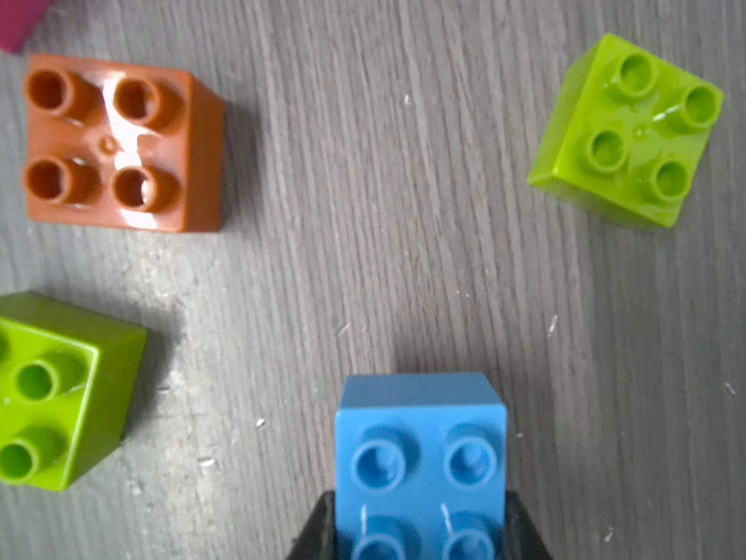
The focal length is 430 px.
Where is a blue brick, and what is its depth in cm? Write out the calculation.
Pixel: (419, 426)
Edges: (335, 510), (503, 510)
Size in pixels = 503 − 335 = 168 px
Actual size ≈ 2.9 cm
Depth = focal length × actual size ÷ size in pixels = 430 × 2.9 ÷ 168 = 7.4 cm
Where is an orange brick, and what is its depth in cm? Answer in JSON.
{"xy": [122, 166], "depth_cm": 8.3}
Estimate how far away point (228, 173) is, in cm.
10.8
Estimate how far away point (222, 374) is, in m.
0.11
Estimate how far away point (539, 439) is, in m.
0.12
